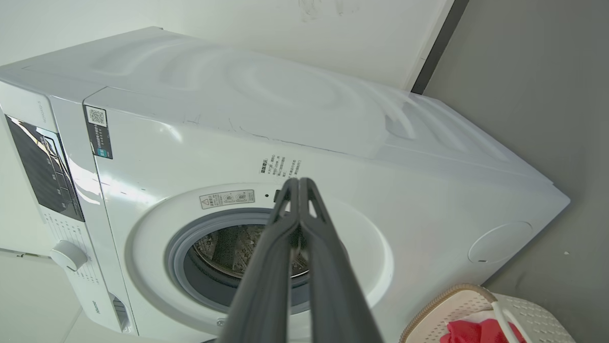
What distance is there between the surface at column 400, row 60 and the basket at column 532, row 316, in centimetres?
Roughly 76.5 centimetres.
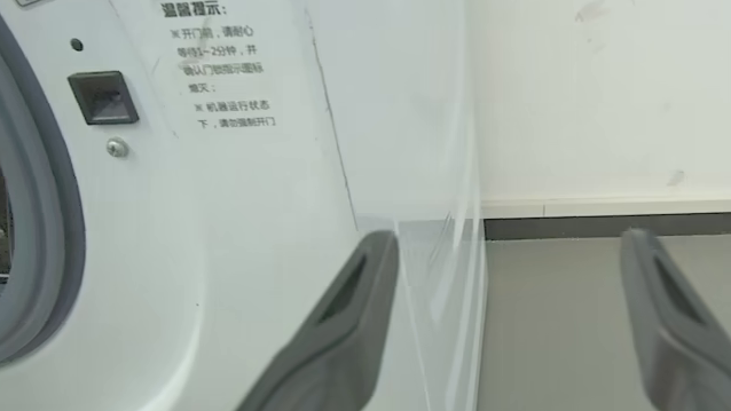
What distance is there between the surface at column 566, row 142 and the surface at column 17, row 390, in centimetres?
Roughly 71.7 centimetres.
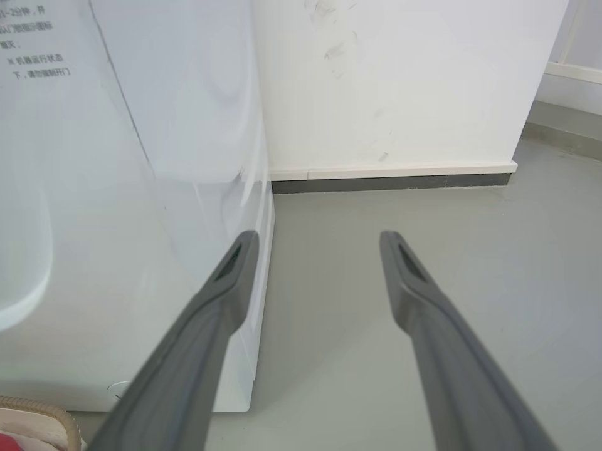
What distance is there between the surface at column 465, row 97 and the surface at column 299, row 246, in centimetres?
Roughly 55.6 centimetres.
